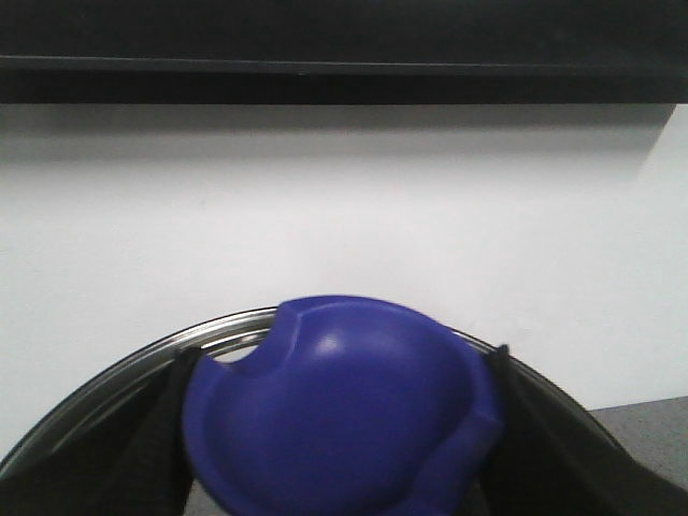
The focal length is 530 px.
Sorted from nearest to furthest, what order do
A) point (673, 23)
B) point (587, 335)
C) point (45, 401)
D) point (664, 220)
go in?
1. point (673, 23)
2. point (45, 401)
3. point (664, 220)
4. point (587, 335)

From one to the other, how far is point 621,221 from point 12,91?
0.43 meters

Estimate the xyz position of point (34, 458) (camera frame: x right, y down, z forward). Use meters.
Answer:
(-0.039, 0.028, 0.068)

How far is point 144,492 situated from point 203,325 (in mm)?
83

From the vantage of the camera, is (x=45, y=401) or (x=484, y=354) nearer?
(x=484, y=354)

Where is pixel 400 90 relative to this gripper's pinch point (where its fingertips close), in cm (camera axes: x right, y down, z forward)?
(3.2, -11.5, 18.1)

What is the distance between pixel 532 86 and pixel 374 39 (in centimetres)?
10.0

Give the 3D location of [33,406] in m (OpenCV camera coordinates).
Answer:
(-0.226, 0.124, 0.389)

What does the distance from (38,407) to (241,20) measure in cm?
31.2

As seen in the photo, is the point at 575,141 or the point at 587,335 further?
the point at 587,335

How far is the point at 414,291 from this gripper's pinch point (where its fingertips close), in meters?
0.31

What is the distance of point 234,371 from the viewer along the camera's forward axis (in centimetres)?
10.3

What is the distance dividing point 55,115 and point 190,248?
0.379 feet

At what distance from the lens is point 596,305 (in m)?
0.47

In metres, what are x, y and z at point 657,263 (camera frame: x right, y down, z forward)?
(0.270, 0.023, 0.462)

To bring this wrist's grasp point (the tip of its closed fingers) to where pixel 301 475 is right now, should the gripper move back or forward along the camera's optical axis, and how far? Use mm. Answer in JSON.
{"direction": "back", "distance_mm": 22}

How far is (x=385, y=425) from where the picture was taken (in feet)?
0.34

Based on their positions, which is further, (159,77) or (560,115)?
(560,115)

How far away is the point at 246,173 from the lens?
35.9cm

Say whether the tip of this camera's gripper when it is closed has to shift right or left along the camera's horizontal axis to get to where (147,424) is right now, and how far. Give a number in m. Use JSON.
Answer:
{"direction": "left", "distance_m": 0.033}

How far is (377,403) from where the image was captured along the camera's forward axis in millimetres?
107

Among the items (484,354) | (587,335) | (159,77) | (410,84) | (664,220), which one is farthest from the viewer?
(587,335)

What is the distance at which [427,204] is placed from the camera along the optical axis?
1.301 ft

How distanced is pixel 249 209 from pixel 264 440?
282 millimetres

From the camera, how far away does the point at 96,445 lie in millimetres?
73

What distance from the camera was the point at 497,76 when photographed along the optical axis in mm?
305

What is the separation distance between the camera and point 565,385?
49.3 centimetres
